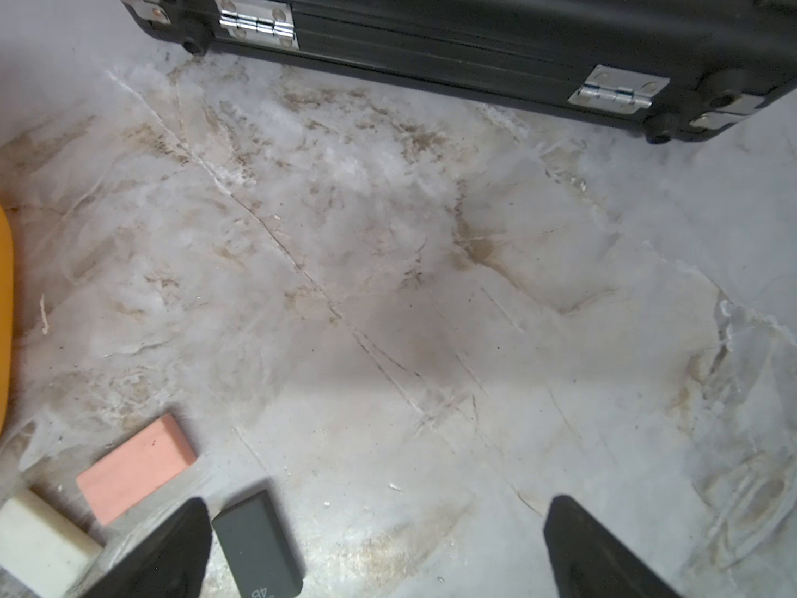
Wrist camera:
Prompt: Which of the white eraser at (x=34, y=542) or the dark eraser at (x=263, y=565) would a right-to-left scan of the image pass over first?
Response: The dark eraser.

Prompt: If the dark eraser at (x=263, y=565) and the white eraser at (x=34, y=542) swapped places, on which side of the dark eraser at (x=263, y=565) would the white eraser at (x=34, y=542) then be in the image, left or right?
Response: Right.

